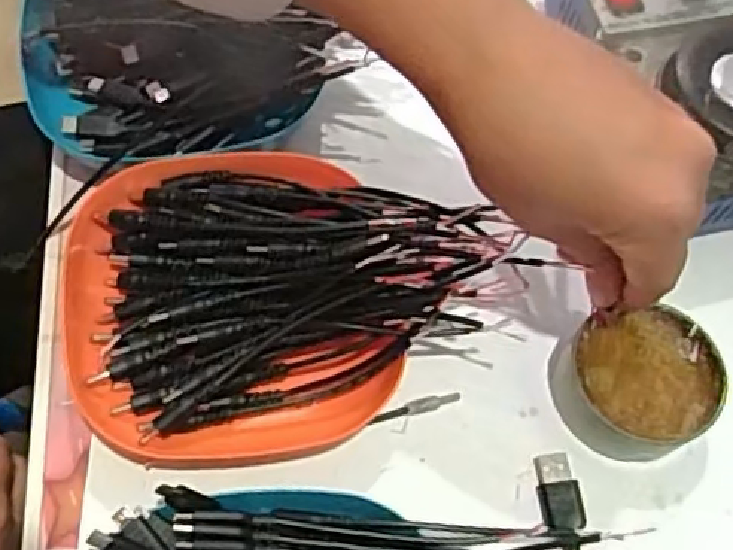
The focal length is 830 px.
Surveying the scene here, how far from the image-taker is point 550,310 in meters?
0.392

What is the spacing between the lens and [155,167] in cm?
37.1

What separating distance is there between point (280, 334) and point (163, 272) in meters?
0.061

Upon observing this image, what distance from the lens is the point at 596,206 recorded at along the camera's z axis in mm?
290

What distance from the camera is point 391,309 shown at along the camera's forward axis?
342 mm

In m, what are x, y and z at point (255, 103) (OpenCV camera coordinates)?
(-0.054, -0.081, 0.402)

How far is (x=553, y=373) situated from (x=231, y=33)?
8.72 inches

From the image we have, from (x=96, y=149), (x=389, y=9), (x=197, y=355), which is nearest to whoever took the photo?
(x=389, y=9)

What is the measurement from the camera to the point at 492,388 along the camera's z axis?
0.375 m

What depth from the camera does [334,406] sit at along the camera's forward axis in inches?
13.90

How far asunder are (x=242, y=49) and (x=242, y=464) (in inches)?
7.82

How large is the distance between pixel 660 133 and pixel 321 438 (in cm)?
17.6

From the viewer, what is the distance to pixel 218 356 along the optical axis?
0.342 m

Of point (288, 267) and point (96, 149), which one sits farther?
point (96, 149)

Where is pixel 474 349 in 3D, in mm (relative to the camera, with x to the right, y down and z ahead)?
(48, 34, 382)

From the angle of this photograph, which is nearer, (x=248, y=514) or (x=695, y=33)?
(x=248, y=514)

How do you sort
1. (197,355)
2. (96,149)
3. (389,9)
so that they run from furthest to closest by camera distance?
(96,149) → (197,355) → (389,9)

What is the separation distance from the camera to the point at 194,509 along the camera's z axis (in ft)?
0.980

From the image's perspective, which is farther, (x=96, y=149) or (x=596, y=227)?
(x=96, y=149)

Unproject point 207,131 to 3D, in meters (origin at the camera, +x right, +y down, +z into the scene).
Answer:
(-0.076, -0.067, 0.396)

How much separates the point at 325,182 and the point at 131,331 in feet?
0.355

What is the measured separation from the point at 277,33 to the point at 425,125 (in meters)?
0.087

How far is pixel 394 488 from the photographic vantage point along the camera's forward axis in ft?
1.138
